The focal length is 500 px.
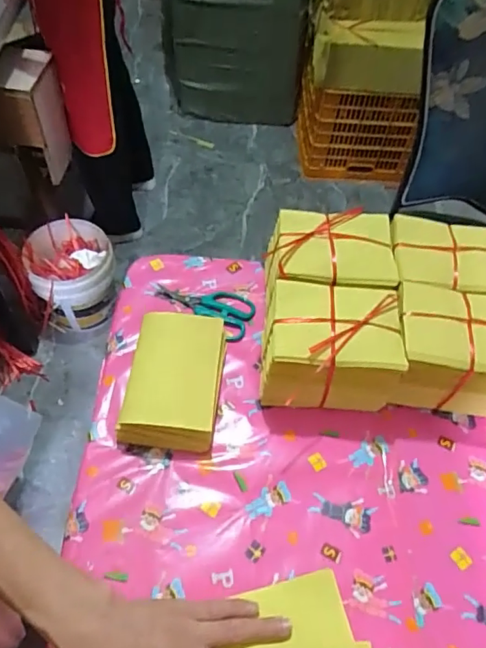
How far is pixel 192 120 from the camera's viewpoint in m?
2.063

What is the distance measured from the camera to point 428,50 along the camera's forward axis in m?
1.059

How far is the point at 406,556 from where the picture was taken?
585 millimetres

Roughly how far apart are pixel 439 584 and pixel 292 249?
0.437 metres

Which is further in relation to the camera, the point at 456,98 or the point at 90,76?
the point at 90,76

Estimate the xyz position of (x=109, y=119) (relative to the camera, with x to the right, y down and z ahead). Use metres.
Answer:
(-0.370, -0.566, 1.377)

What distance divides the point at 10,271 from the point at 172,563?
1001 millimetres

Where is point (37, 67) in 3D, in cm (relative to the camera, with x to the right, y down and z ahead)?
(-51.2, -63.8, 123.8)

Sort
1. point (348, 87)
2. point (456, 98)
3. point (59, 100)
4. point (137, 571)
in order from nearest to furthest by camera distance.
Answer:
point (137, 571) < point (456, 98) < point (59, 100) < point (348, 87)

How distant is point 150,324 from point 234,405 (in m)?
0.157

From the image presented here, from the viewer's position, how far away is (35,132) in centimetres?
132.1

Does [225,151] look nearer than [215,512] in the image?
No

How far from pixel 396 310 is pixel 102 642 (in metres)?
0.469

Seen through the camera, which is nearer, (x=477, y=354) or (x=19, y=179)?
(x=477, y=354)

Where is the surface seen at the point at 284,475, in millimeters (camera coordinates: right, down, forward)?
(53, 191, 629)

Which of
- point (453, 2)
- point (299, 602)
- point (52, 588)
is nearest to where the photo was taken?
point (52, 588)

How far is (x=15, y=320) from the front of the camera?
1477mm

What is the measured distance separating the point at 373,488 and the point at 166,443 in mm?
267

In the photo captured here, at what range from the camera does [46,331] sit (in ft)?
5.068

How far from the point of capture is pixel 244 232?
187.4cm

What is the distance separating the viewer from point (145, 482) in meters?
0.613

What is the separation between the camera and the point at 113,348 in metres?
0.717

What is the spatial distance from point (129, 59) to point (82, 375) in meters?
1.433
